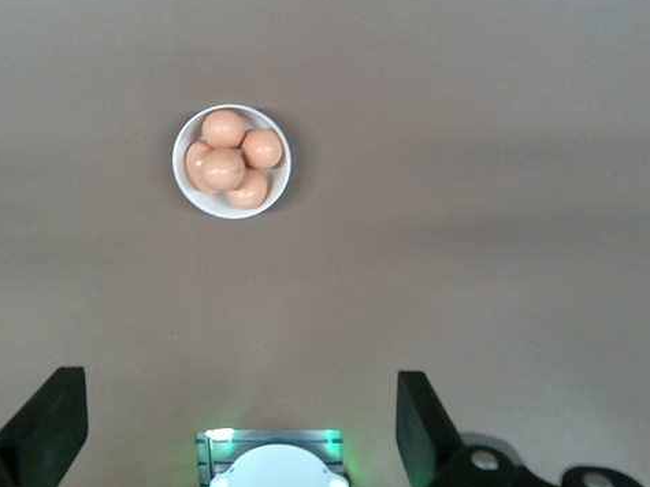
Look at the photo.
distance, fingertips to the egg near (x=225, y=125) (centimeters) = 38.1
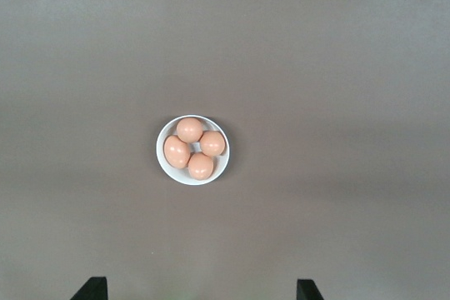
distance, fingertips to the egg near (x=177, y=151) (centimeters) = 37.9
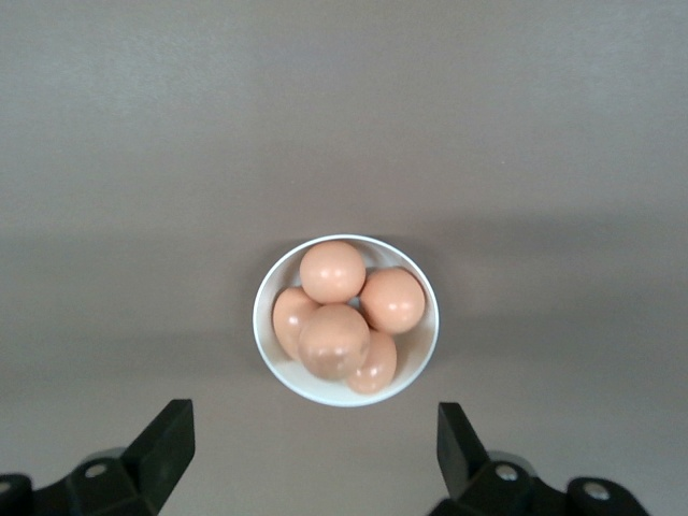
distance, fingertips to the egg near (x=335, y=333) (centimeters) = 7.2
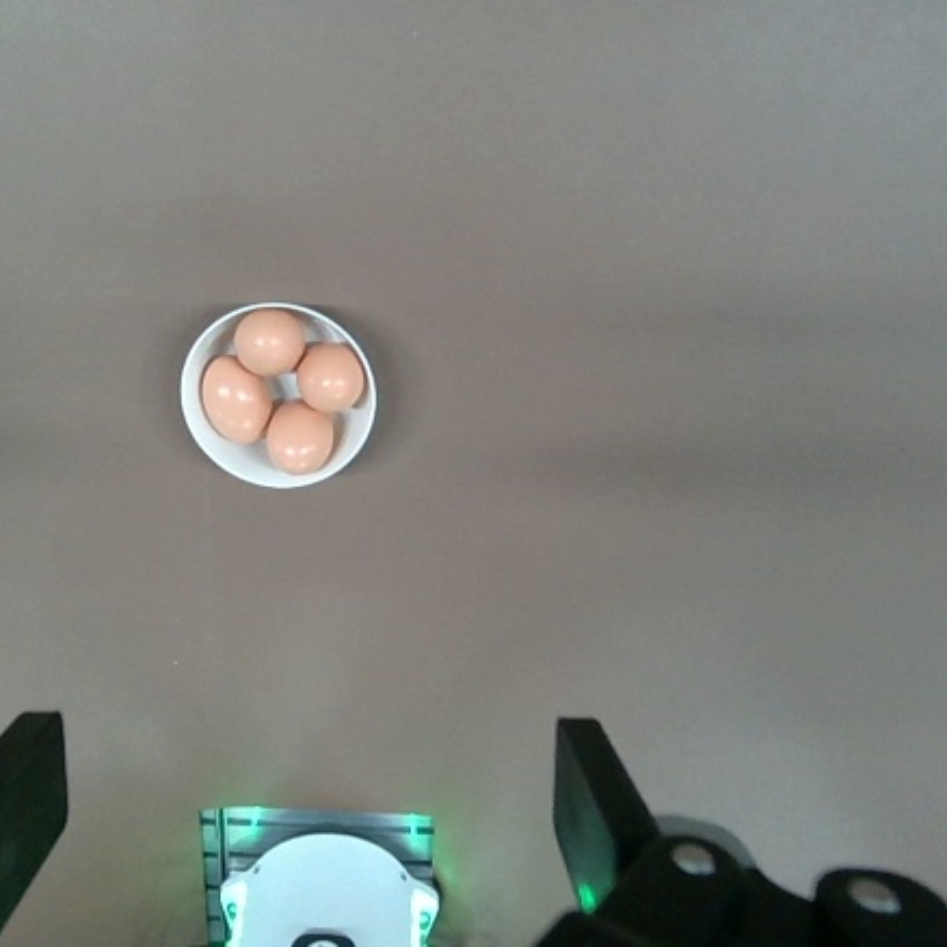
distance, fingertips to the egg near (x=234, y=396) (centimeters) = 36.5
